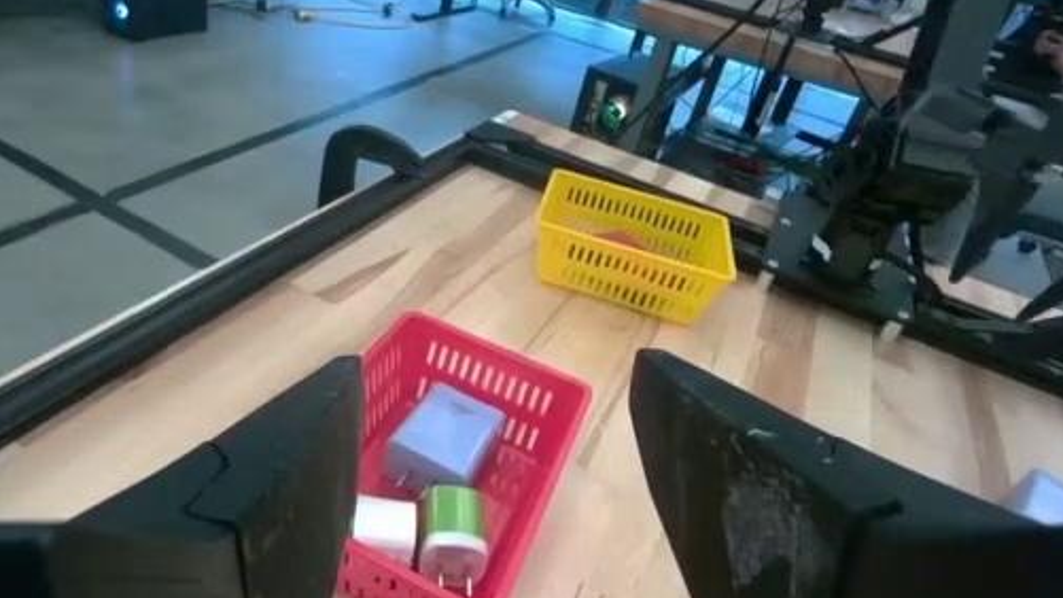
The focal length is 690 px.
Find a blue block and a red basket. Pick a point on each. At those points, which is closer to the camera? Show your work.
Blue block: pixel (442, 442), depth ≈ 35.4 cm
Red basket: pixel (423, 355), depth ≈ 39.8 cm
Compare the depths: 35.4 < 39.8
Answer: blue block
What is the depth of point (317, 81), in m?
3.257
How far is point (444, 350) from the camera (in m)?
0.393
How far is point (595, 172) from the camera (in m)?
0.730
